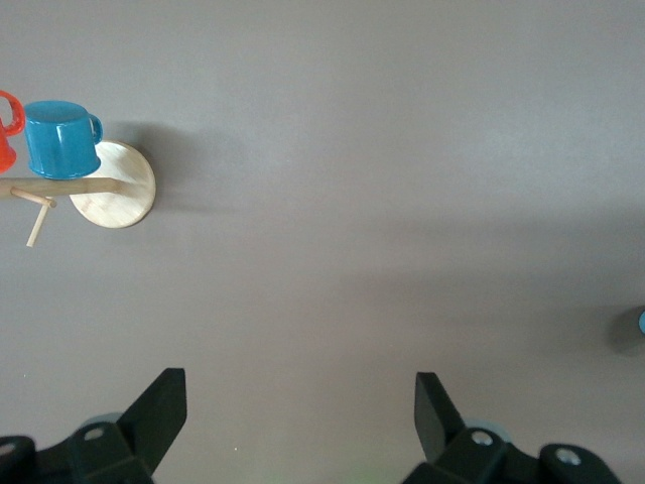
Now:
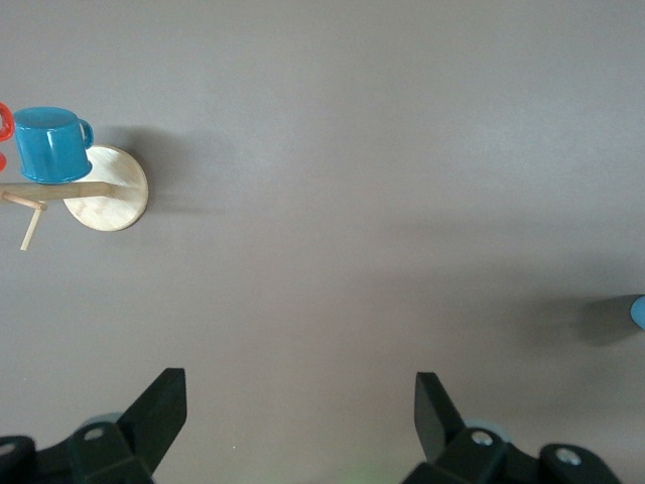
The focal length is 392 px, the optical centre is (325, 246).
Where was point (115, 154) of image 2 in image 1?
[123, 150]
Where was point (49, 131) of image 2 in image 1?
[59, 126]
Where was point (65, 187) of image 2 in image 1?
[72, 182]
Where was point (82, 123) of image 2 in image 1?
[91, 118]
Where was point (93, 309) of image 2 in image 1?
[96, 306]
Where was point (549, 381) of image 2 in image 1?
[555, 390]
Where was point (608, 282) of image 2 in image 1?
[617, 292]
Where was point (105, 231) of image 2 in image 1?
[110, 228]
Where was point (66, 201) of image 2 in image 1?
[72, 196]
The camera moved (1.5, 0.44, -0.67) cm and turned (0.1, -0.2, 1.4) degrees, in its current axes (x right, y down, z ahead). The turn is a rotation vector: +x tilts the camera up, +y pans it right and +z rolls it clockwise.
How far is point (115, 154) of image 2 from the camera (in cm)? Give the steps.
Match in image 1: (123, 150)
Lens distortion: small
With the camera's turn undone = (123, 150) rotated by (-0.1, 0.2, -1.4) degrees = (123, 156)
Disparity in x = 123 - 115 = 8 px, too small to triangulate
Depth by eye ≈ 58.1 cm
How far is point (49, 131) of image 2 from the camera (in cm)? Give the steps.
Match in image 1: (59, 126)
Lens distortion: small
With the camera's turn undone = (59, 126) rotated by (-0.1, 0.2, -1.4) degrees = (58, 134)
Disparity in x = 58 - 49 = 9 px, too small to triangulate
Depth by eye ≈ 43.2 cm
